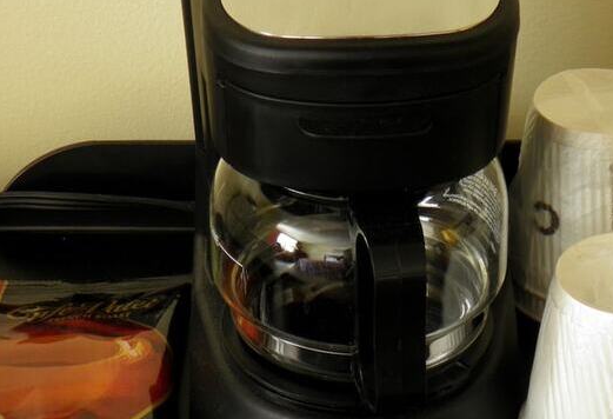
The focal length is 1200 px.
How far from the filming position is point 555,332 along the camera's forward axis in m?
0.63

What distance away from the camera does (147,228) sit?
90 centimetres

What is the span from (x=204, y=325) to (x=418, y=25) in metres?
0.25

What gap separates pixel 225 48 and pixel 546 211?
0.27 meters

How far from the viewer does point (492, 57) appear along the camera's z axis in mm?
547

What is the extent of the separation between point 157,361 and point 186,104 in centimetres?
26

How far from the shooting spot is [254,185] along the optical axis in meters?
0.72

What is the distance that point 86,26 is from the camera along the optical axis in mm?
897

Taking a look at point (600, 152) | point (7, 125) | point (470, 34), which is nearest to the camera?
point (470, 34)

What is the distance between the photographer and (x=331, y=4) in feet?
1.81

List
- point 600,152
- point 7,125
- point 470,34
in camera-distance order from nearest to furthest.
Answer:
point 470,34, point 600,152, point 7,125

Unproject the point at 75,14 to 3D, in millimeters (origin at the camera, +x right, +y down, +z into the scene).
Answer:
(-170, -144, 892)

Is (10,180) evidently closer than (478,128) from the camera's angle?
No

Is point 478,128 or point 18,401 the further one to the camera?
point 18,401

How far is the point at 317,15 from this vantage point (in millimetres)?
547

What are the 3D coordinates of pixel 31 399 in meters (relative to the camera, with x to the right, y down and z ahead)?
(-0.16, 0.11, 0.72)

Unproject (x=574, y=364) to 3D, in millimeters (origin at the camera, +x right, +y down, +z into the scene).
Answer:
(138, 79, 616)

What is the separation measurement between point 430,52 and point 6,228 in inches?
18.0

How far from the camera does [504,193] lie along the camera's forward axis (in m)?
0.74

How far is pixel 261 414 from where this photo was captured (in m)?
0.65

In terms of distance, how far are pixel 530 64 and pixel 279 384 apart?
37cm

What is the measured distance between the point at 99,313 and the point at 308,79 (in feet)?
1.02

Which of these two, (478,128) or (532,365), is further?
(532,365)
